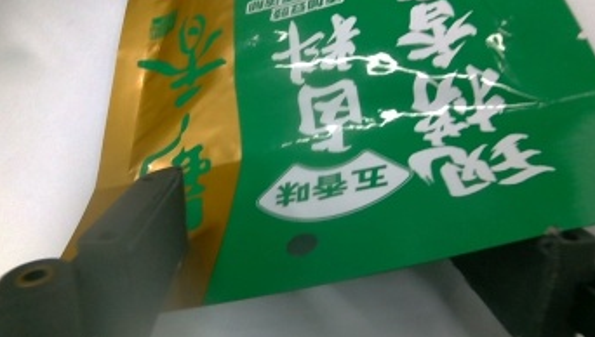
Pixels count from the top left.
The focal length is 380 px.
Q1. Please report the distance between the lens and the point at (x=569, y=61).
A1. About 4.2 in.

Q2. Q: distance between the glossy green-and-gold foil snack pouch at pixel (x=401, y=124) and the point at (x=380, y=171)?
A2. About 0.9 in.

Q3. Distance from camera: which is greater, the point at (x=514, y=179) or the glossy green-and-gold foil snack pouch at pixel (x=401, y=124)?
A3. The glossy green-and-gold foil snack pouch at pixel (x=401, y=124).

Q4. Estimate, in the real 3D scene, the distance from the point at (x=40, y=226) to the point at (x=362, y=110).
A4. About 5.0 in.

